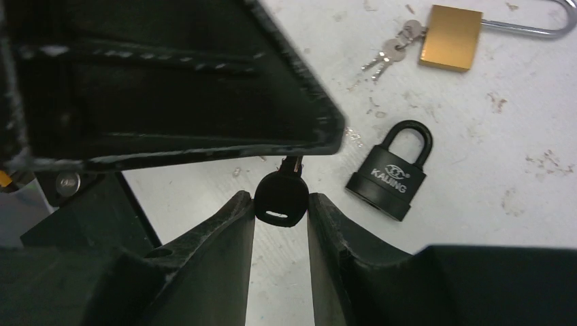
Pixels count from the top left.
Compared with 2.3 centimeters, is the black padlock narrower?
nope

Down or up in the picture: which way must the small key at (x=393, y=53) go to end up at the black padlock?
down

